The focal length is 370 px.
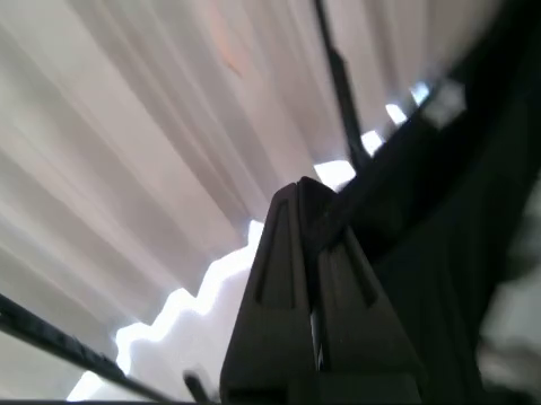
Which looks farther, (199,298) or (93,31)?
(199,298)

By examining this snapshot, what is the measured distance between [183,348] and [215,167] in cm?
62.6

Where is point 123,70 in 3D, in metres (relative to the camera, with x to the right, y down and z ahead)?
(-0.386, -0.349, 0.968)

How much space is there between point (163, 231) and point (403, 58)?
4.058 feet

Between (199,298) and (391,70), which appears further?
(391,70)

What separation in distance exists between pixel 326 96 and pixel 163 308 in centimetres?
101.8

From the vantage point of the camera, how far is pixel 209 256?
1424 millimetres

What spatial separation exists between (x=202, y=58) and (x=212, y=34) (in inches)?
2.86

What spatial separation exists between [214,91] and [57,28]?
44.4 cm

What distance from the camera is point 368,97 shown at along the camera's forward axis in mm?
1585

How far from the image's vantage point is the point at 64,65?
0.884 metres

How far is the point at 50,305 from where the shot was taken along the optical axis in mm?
1120

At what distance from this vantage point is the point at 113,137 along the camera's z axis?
1.027 metres

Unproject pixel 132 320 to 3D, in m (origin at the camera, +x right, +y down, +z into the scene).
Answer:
(-0.502, 0.435, 1.337)

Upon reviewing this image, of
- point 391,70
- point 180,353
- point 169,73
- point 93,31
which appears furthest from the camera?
point 391,70

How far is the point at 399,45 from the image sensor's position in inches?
60.66

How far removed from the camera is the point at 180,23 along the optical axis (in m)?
1.000

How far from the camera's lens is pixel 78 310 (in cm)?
119.1

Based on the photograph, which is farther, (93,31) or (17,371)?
(17,371)

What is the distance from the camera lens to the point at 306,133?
148.2 cm

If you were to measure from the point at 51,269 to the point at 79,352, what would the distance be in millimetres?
551

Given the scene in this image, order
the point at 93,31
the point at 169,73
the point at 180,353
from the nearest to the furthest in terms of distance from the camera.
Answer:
the point at 93,31 < the point at 169,73 < the point at 180,353

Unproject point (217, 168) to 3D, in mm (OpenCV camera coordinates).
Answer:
(-184, -118, 1292)
